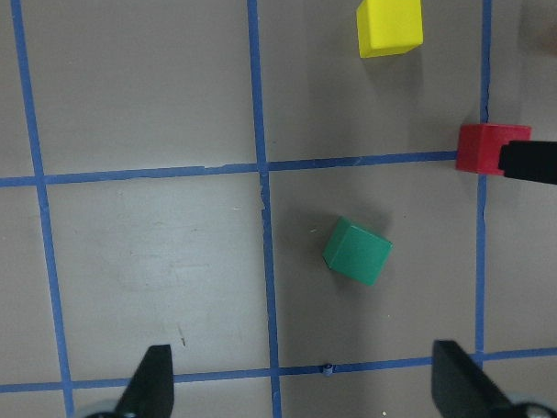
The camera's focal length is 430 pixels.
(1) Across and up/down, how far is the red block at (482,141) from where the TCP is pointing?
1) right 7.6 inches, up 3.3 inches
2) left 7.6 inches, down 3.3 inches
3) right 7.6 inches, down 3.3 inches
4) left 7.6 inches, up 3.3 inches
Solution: 1) right 7.6 inches, up 3.3 inches
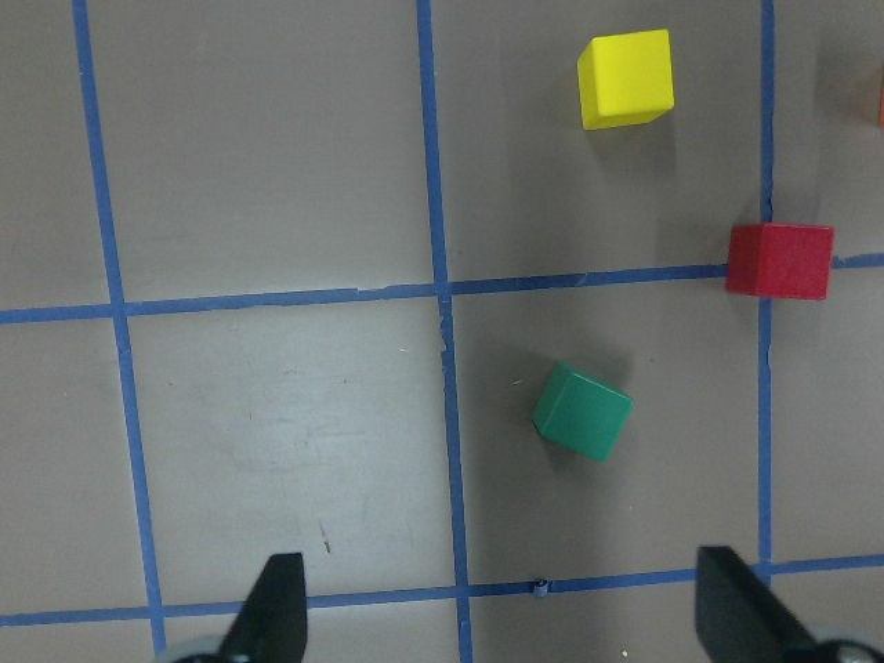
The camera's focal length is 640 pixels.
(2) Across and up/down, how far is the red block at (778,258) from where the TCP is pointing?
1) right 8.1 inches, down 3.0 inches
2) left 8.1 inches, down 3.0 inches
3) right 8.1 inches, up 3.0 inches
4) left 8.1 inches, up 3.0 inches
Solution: 3) right 8.1 inches, up 3.0 inches
